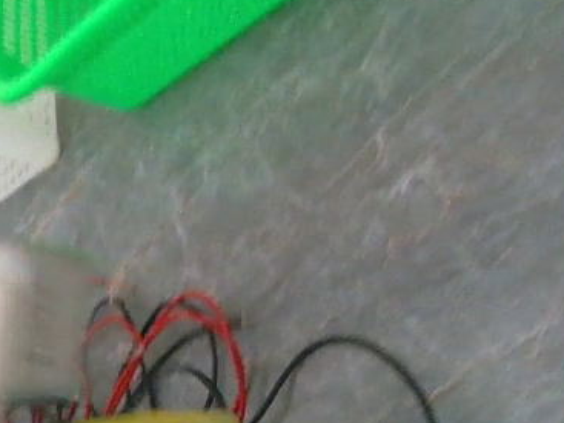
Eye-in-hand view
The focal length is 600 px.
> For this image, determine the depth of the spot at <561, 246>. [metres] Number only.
0.245
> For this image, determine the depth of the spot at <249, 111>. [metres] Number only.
0.366
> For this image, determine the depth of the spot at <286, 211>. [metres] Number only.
0.328
